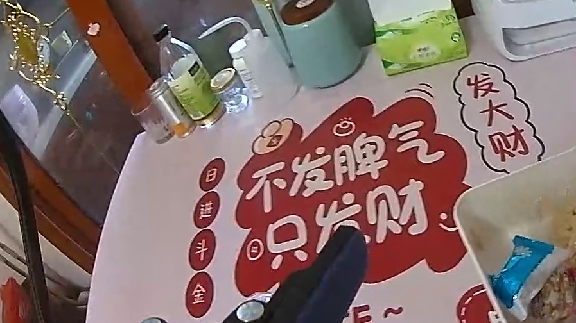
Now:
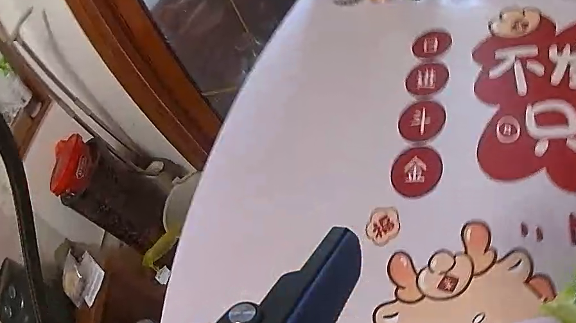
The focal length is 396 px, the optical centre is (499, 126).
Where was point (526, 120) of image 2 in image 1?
[268, 237]
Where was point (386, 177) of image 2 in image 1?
[182, 301]
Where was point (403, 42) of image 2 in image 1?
[194, 176]
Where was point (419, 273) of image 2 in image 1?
out of view
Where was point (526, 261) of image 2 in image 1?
out of view
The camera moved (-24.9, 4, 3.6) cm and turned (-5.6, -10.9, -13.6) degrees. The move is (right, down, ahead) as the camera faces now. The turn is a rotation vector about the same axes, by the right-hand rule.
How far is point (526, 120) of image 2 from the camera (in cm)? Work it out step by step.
In image 1: (268, 237)
Lens distortion: too large to triangulate
Depth ≈ 42.9 cm
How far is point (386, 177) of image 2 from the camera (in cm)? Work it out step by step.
In image 1: (182, 301)
Lens distortion: too large to triangulate
Depth ≈ 39.6 cm
